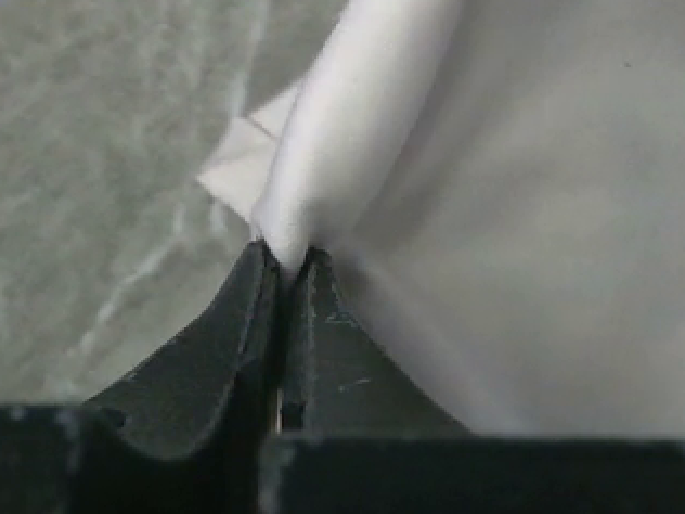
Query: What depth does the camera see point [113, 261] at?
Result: 31.1 centimeters
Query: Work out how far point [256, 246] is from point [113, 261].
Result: 18.0 centimeters
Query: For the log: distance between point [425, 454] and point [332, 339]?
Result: 6.8 centimeters
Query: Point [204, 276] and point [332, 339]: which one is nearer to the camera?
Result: Point [332, 339]
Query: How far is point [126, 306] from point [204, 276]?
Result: 3.2 centimeters
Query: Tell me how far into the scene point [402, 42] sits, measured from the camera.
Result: 13.9 centimeters
